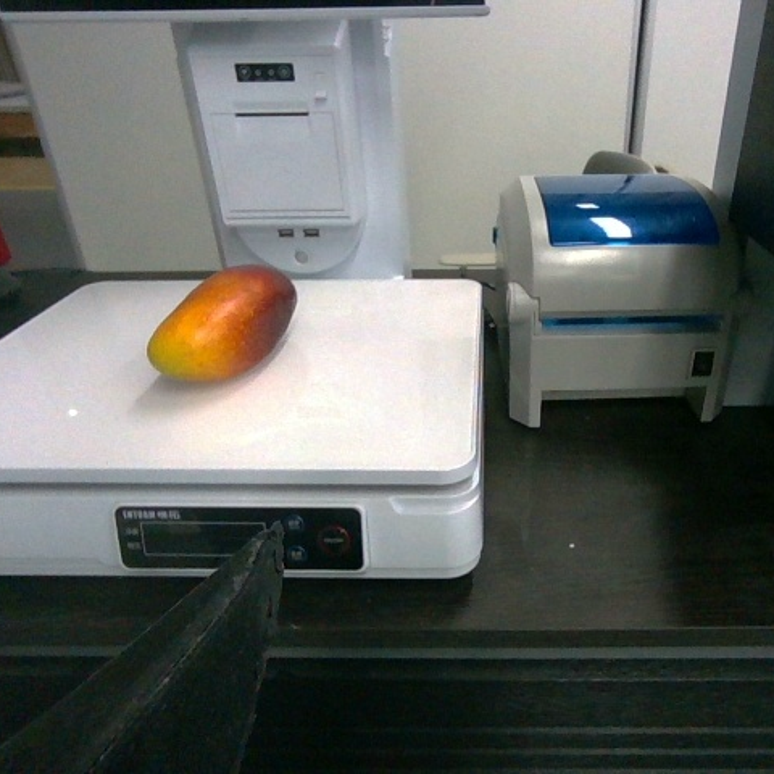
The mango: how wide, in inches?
2.3
